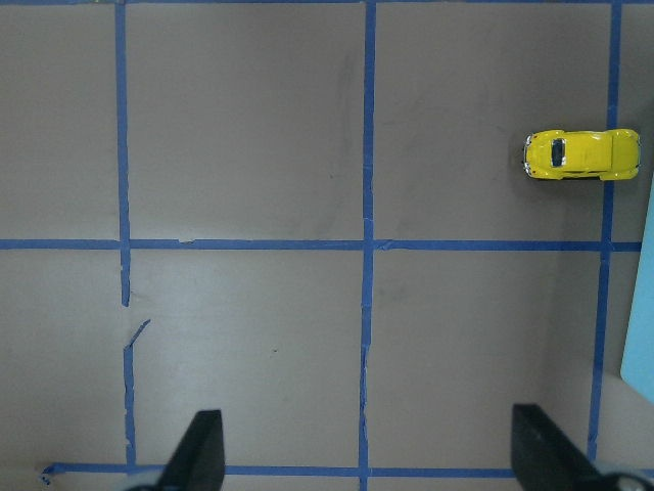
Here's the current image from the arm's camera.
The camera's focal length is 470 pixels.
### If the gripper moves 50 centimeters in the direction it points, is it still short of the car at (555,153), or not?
nope

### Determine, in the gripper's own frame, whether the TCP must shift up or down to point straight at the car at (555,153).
Shift up.

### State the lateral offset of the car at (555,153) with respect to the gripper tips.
I'd say 0.196 meters to the right.

